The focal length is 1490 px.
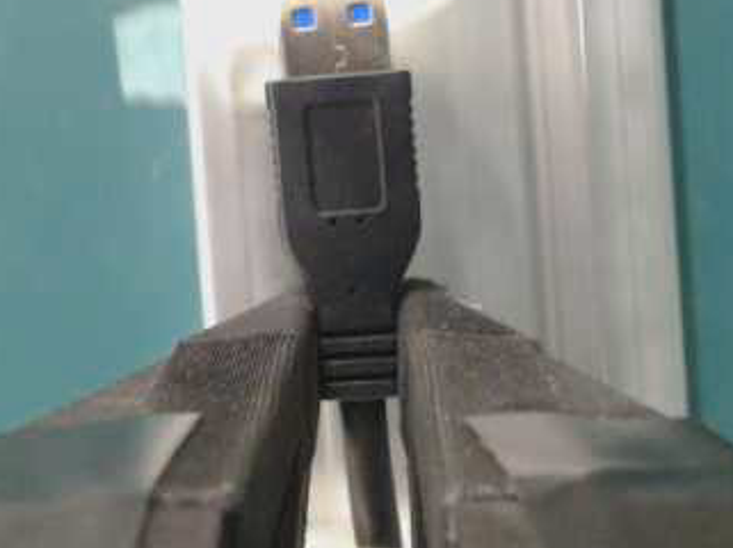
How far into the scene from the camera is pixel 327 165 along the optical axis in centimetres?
15.3

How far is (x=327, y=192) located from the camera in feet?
0.505

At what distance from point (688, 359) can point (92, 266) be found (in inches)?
3.41

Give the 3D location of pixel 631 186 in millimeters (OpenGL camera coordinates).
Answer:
(34, 11, -190)

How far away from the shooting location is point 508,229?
18.8cm

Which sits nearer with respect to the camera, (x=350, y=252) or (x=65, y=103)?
(x=350, y=252)

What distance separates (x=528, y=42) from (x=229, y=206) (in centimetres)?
4.4

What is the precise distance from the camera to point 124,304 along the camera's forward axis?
209 millimetres

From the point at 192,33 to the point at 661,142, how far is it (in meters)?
0.066

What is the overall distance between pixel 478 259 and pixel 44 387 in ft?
0.213

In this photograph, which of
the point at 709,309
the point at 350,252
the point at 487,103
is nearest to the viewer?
the point at 350,252

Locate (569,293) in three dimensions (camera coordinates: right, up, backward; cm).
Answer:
(2.6, -0.2, -18.9)

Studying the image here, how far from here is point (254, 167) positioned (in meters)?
0.191

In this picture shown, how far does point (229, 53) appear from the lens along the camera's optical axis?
0.192 metres

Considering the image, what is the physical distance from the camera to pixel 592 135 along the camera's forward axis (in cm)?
19.0

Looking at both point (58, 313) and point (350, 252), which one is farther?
point (58, 313)

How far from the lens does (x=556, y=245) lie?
0.619 feet
